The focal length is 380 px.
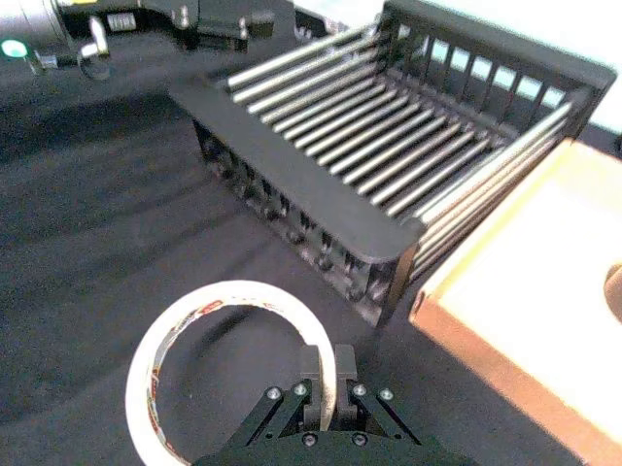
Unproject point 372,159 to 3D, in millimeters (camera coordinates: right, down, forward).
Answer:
(52, -69, 334)

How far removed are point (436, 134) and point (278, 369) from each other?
26.7cm

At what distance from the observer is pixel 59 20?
26.9cm

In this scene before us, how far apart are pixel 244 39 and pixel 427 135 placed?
0.621 ft

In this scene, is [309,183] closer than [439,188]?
Yes

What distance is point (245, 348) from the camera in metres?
0.243

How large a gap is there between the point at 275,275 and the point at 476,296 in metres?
0.141

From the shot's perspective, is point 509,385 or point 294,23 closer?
point 509,385

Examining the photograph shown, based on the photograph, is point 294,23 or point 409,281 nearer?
point 409,281

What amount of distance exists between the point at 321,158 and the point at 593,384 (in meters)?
0.250

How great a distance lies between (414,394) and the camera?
223mm

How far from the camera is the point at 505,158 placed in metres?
0.237

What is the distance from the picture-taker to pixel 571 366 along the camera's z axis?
0.754 ft

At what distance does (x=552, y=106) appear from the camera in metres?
0.407

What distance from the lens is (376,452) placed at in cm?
11.5

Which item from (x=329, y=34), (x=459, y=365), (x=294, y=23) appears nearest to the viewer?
(x=459, y=365)

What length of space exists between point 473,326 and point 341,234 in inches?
3.63

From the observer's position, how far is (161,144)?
0.381 m

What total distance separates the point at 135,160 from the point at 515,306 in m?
0.347

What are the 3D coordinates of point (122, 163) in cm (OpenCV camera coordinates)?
(-18.1, -7.2, 36.2)

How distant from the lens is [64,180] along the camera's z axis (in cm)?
34.9

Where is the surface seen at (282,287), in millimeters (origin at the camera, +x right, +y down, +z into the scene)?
(-22, 35, 272)

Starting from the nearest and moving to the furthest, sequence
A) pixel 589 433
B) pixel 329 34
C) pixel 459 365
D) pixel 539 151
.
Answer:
pixel 589 433 → pixel 459 365 → pixel 539 151 → pixel 329 34
